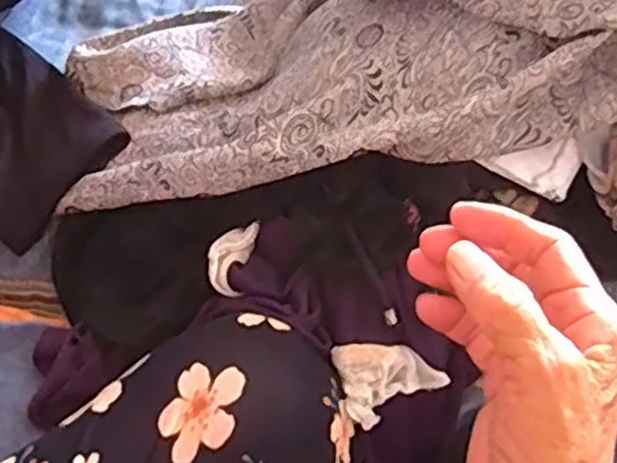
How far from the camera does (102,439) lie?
373mm

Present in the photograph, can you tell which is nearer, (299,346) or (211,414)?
(211,414)

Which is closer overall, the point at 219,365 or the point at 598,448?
the point at 598,448

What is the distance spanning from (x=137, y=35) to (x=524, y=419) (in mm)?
416

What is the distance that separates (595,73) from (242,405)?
10.60 inches

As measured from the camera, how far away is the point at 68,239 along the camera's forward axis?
493 millimetres

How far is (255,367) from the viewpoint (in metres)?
0.383

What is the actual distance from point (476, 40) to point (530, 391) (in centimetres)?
23.2

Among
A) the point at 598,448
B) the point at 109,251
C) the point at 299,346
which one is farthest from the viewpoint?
the point at 109,251

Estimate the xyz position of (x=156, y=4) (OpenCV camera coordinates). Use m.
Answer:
(-0.135, -0.203, 0.642)

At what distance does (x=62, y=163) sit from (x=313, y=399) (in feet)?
0.786

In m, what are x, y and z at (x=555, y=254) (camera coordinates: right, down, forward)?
(0.099, 0.009, 0.297)

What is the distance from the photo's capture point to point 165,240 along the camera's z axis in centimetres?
46.1

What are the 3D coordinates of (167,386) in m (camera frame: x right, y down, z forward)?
(-0.072, 0.079, 0.380)

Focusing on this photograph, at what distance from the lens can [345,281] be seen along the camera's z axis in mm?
426

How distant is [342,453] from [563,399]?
0.611ft

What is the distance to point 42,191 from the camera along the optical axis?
0.488 metres

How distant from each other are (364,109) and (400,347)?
14.2 cm

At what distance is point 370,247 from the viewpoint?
424 mm

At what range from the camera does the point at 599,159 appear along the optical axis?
17.30 inches

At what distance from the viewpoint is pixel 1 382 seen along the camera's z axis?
45.7cm

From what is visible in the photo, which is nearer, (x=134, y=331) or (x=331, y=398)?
(x=331, y=398)

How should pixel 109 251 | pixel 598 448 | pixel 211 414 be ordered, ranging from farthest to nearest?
pixel 109 251
pixel 211 414
pixel 598 448
